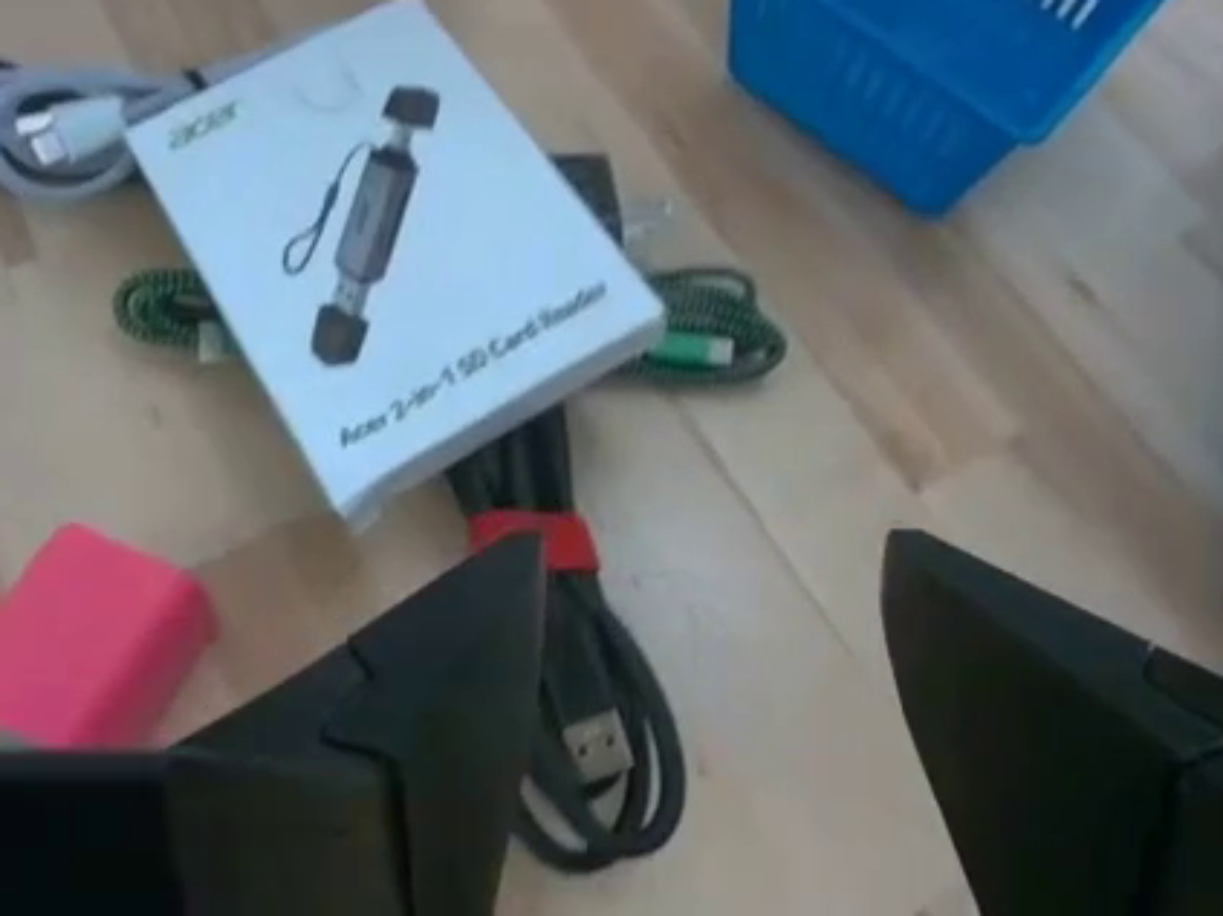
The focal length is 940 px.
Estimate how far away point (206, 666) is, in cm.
21.2
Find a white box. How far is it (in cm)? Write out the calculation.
Position in the image: (513, 307)
Edges: (233, 331), (539, 151)
Apparent size = √((539 − 233)² + (331 − 151)²) = 355 px
Real size ≈ 8.3 cm
Depth = focal length × real size / apparent size = 940 × 8.3 / 355 = 22.0 cm
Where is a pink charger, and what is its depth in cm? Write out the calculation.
Position in the image: (76, 660)
Edges: (7, 599), (168, 700)
Apparent size = √((168 − 7)² + (700 − 599)²) = 190 px
Real size ≈ 3.7 cm
Depth = focal length × real size / apparent size = 940 × 3.7 / 190 = 18.3 cm
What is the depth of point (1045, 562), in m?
0.26
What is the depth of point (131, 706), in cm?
18.6
